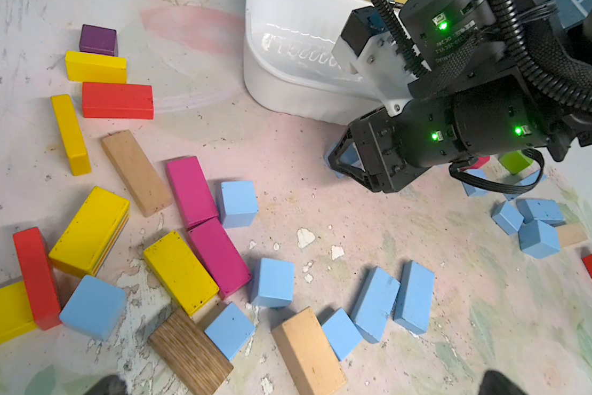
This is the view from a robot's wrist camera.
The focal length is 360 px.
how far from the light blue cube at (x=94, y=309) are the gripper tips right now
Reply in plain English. From the end effector fingertips to the light blue cube at (x=94, y=309) it is 20.3 cm.
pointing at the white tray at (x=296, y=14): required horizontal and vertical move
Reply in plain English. In its own frame, the gripper should go toward the white tray at (x=296, y=14) by 0.5 cm left and 5.1 cm up.
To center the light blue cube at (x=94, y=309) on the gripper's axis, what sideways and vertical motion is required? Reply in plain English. To center the light blue cube at (x=94, y=309) on the tool axis, the gripper moves 13.8 cm left and 9.6 cm down.
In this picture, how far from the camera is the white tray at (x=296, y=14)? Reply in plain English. From where the picture was taken, the white tray at (x=296, y=14) is about 45.6 cm away.
